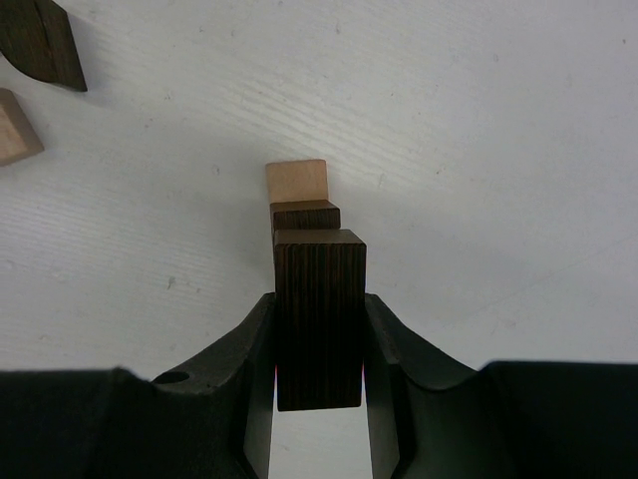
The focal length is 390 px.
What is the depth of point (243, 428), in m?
0.070
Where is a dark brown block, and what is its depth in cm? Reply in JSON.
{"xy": [320, 263], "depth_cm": 12.8}
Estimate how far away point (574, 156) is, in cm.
23.4
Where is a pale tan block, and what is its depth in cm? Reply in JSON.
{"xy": [300, 180], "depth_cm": 19.4}
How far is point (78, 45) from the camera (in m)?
0.174
